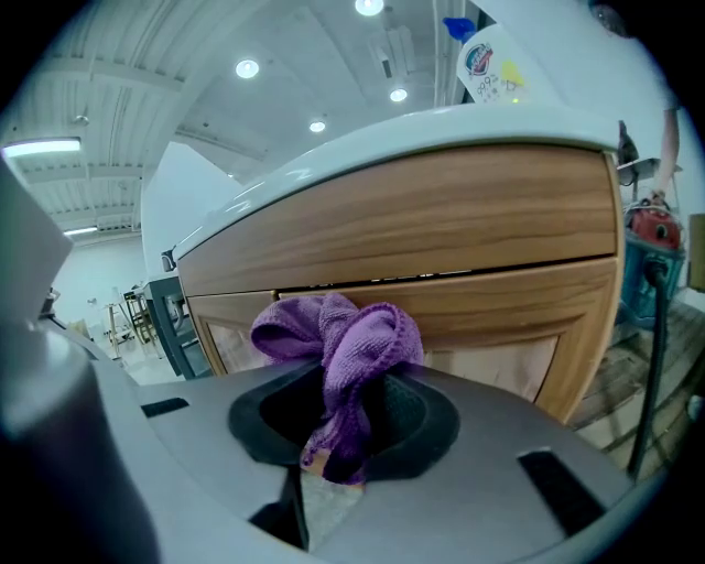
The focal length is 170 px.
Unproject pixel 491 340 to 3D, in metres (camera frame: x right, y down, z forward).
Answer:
(0.094, 0.042, 0.086)

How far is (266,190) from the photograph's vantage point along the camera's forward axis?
0.394 ft

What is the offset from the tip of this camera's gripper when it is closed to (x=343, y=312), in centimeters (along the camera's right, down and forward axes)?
(0.3, -3.1, -0.4)

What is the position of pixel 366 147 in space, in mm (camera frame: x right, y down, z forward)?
(10, -79, 85)

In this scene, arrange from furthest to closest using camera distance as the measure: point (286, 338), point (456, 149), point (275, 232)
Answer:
point (275, 232)
point (286, 338)
point (456, 149)

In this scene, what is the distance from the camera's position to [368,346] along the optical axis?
7.3 cm

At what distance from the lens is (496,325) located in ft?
0.267

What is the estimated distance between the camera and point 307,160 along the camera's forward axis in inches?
3.98

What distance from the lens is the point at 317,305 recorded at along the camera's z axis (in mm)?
110

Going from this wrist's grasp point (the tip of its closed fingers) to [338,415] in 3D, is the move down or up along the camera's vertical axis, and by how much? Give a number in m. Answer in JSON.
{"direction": "down", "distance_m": 0.024}

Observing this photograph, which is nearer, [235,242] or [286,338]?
[286,338]

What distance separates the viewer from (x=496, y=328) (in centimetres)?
8.2

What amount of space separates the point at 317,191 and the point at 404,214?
60mm

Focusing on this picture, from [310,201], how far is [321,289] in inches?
2.53

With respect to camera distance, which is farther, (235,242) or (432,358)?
(235,242)

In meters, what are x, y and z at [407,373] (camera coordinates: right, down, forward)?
(0.027, 0.045, 0.069)

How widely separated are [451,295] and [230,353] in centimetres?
31.4

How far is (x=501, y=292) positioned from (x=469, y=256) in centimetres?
3.0

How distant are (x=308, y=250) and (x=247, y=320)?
4.71 inches

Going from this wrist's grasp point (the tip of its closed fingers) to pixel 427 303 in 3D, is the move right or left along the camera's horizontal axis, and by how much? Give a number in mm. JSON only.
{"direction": "right", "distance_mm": 55}

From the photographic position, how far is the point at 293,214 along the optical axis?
0.117 meters

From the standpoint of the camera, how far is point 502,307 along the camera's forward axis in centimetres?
7.8

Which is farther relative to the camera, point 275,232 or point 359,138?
point 275,232

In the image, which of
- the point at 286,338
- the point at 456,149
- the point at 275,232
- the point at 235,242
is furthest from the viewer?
the point at 235,242

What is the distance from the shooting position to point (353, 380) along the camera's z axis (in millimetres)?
70

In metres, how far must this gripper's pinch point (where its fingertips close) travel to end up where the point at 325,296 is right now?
0.041

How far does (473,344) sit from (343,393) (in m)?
0.089
